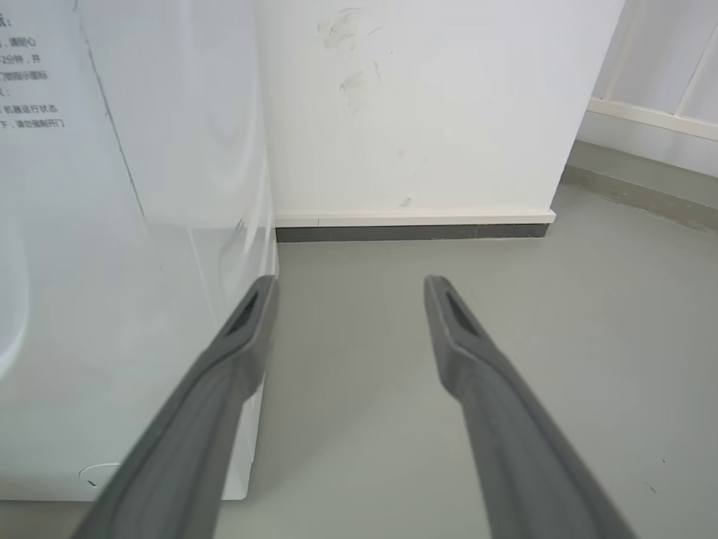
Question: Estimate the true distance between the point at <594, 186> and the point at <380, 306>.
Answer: Roughly 90 centimetres in a straight line.

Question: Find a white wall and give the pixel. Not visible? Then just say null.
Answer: <430, 98>

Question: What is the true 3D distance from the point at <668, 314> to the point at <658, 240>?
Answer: My estimate is 32 centimetres.

